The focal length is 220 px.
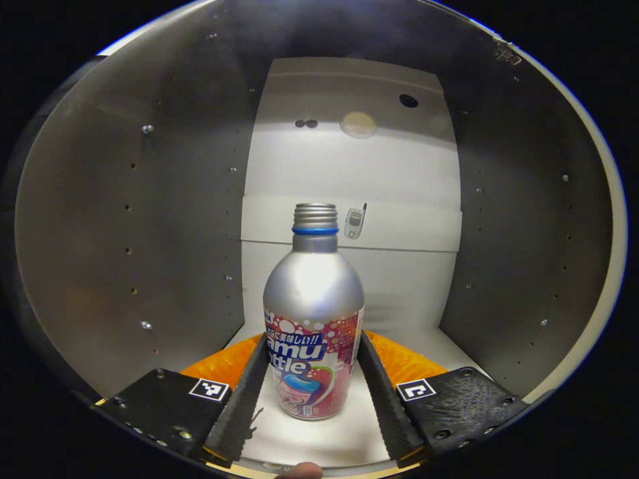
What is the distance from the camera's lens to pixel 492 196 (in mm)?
204

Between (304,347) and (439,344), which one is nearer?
(304,347)

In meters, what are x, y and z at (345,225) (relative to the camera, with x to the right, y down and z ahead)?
(0.035, -0.022, 0.289)

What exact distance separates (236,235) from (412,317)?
1.001ft

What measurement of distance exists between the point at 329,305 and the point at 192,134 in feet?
0.656

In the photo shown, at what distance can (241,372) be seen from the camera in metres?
0.083

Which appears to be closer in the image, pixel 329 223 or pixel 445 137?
pixel 329 223

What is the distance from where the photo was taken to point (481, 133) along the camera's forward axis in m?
0.202

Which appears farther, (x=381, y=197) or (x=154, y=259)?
(x=381, y=197)

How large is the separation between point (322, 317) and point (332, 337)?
0.050 feet

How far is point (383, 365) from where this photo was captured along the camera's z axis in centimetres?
9.0

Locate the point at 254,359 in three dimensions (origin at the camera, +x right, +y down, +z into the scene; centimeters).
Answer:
(-3.6, 7.5, 9.7)

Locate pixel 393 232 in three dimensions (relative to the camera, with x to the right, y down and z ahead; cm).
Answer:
(10.4, -1.1, 28.7)

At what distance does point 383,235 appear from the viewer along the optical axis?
0.943 feet

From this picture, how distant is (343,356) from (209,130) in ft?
0.839

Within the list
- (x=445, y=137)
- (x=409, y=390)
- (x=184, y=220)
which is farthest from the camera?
(x=445, y=137)

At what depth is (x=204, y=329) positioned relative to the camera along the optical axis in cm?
19.7

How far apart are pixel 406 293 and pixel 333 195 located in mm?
196

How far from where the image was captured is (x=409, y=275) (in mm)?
291

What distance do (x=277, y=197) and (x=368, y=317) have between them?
0.242m

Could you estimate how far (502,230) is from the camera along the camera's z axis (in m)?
0.185

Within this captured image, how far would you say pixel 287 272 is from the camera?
104 millimetres

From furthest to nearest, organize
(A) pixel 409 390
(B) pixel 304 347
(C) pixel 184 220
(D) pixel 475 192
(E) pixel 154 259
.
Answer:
(D) pixel 475 192 → (C) pixel 184 220 → (E) pixel 154 259 → (B) pixel 304 347 → (A) pixel 409 390
